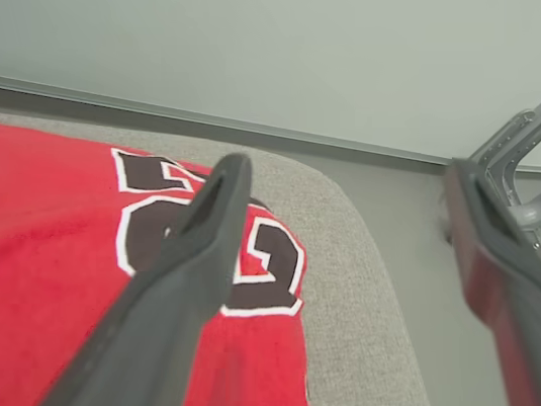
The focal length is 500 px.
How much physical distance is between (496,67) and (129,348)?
79.6cm

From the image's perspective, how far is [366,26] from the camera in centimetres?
63.2

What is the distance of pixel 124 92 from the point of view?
0.682 metres

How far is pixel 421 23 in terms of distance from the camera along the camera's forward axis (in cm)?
64.1

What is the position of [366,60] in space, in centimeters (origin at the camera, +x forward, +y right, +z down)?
(68.5, 13.6, -20.6)

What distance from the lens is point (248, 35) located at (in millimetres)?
624

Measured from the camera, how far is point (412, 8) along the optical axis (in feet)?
2.025

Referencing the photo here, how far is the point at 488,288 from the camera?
3.03 inches

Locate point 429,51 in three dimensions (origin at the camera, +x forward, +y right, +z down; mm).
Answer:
(687, 232, -224)

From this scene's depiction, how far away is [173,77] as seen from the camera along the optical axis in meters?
0.668

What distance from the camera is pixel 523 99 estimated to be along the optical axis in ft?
2.669

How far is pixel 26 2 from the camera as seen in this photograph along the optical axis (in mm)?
548

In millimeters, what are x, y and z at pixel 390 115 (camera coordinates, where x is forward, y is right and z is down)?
(794, 198, -144)
